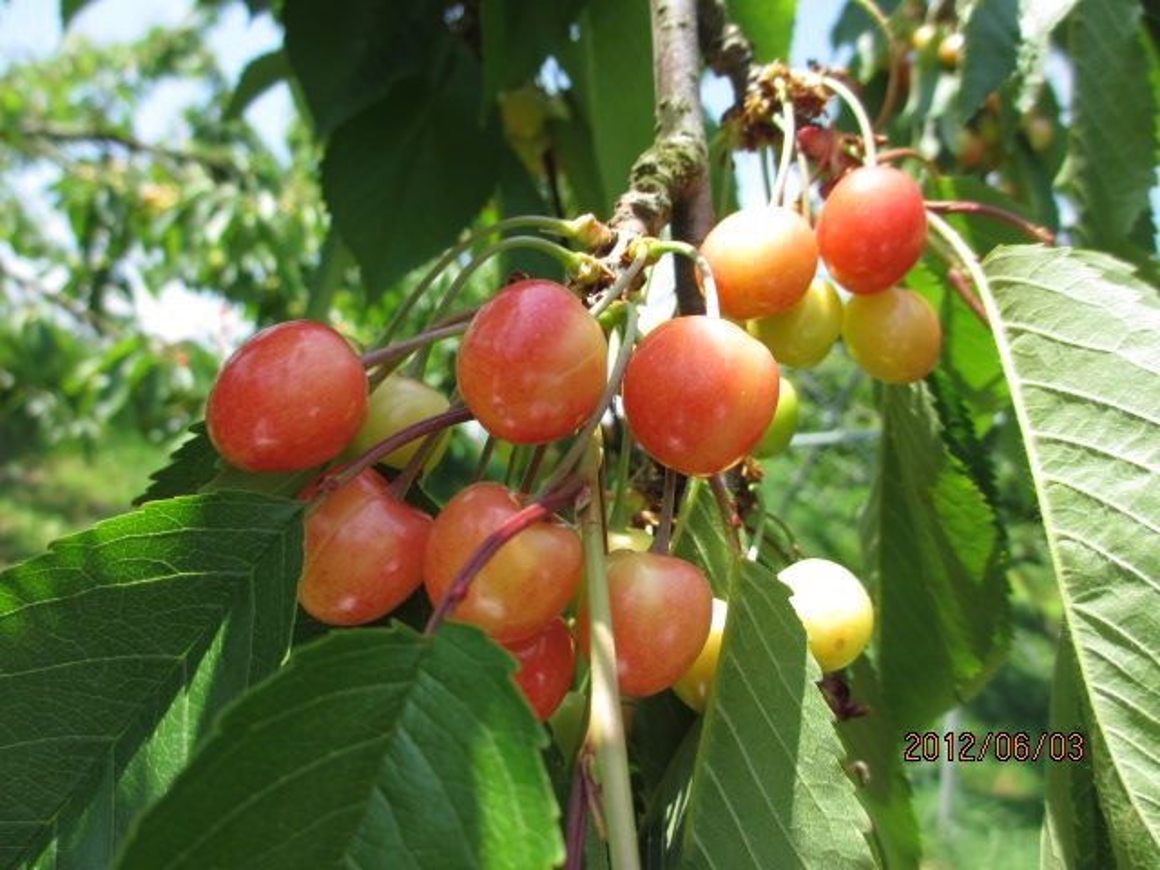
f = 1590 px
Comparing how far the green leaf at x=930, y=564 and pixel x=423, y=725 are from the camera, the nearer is pixel x=423, y=725.
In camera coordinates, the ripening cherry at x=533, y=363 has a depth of 0.192 m.
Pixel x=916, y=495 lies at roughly 0.314 m from the camera.
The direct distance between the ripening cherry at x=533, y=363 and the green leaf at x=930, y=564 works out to 0.150 m.
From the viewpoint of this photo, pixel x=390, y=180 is 0.378 m away.
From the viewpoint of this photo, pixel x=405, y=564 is 0.203 m away.
